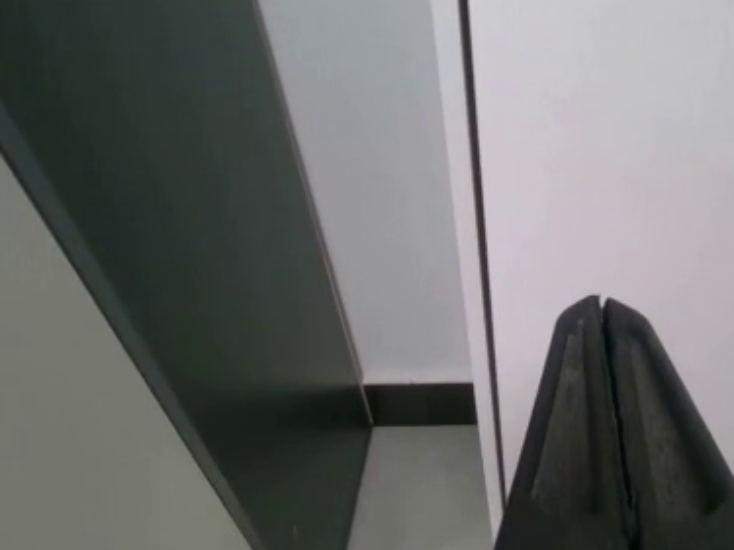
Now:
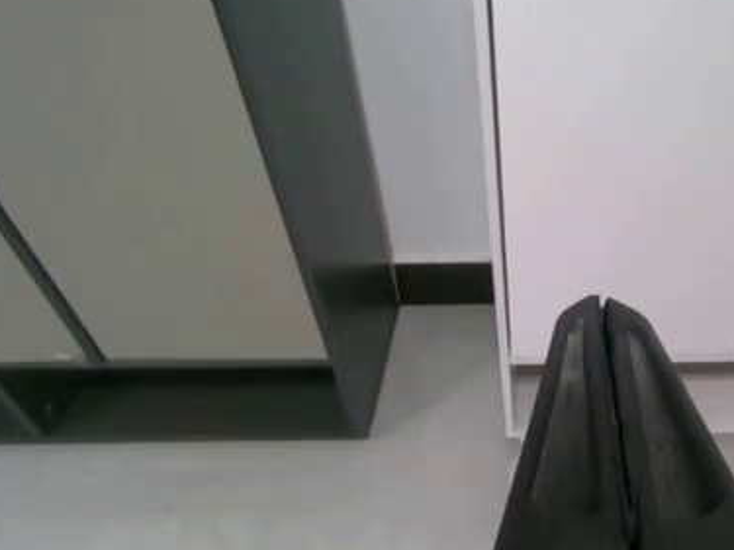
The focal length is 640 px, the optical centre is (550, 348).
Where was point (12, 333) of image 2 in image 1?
out of view
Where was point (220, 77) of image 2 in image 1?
[59, 268]
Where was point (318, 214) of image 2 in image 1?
[245, 394]
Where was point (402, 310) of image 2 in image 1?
[376, 432]
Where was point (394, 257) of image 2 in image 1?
[363, 377]
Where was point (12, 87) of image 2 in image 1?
out of view
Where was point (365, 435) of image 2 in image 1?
out of view
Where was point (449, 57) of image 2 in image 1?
[427, 152]
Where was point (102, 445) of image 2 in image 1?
out of view
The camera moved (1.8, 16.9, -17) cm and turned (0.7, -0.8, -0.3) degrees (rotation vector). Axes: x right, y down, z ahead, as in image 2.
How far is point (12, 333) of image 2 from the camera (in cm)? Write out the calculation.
Same point in image 1: out of view, so can't triangulate
Estimated depth ≈ 64.6 cm
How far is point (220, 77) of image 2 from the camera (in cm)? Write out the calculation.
Same point in image 1: (59, 268)
Lens distortion: small
Corrected for the turn = (59, 268) rotated by (-0.7, 0.8, 0.3) degrees = (74, 274)
Parallax in y = 274 − 77 = 197 px
Pixels from centre = 274 − 348 = -74 px
Depth = (focal length × move down − pixels from centre × move ahead) / parallax = (640 × 16.9 − (-74) × (-17)) / 197 = (10816 − 1258) / 197 = 9558 / 197 = 48.5 cm
